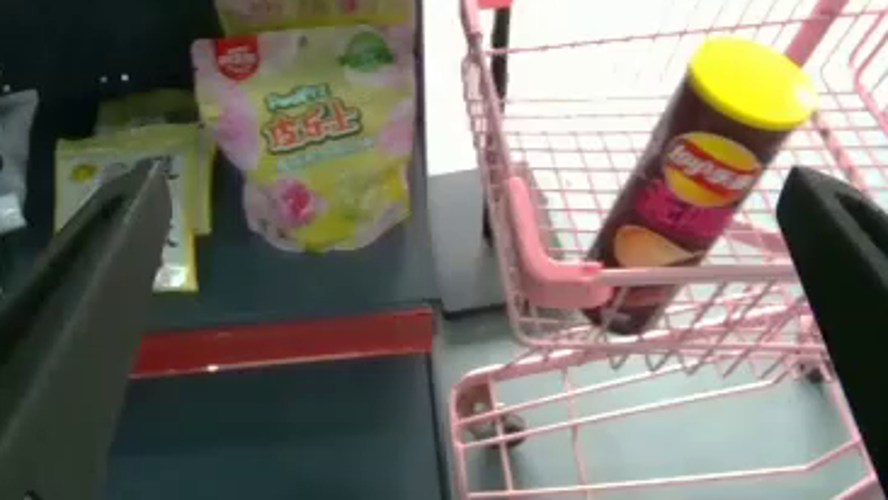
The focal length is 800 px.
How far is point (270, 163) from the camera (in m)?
0.641
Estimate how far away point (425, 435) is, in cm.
99.0
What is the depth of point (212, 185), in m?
0.753
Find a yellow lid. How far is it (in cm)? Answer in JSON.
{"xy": [748, 81], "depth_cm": 40.0}
